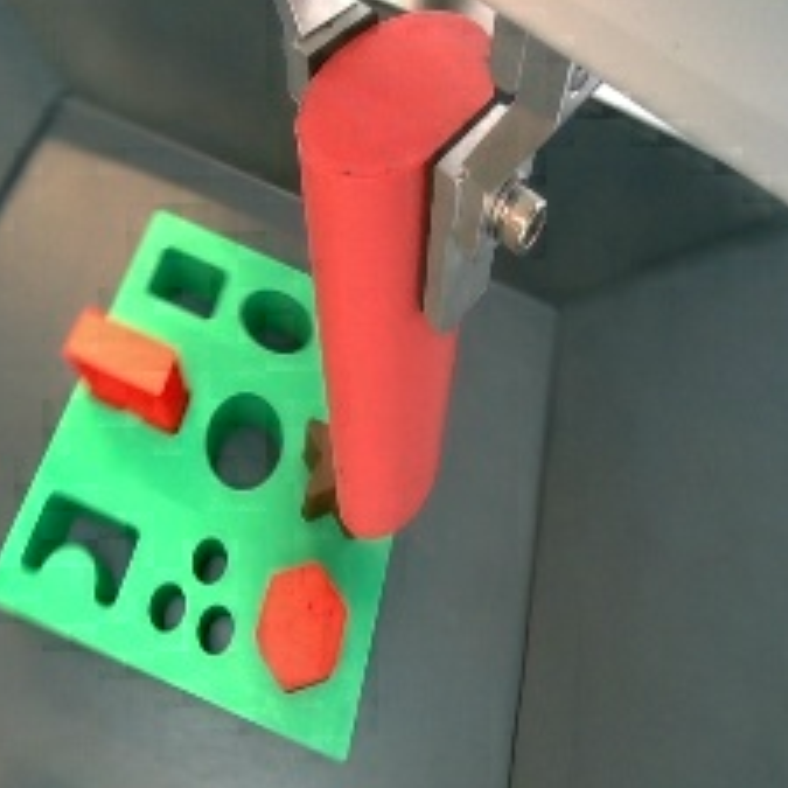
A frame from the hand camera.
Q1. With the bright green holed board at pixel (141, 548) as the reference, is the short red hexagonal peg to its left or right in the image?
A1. Right.

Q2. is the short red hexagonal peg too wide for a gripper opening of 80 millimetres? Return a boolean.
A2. False

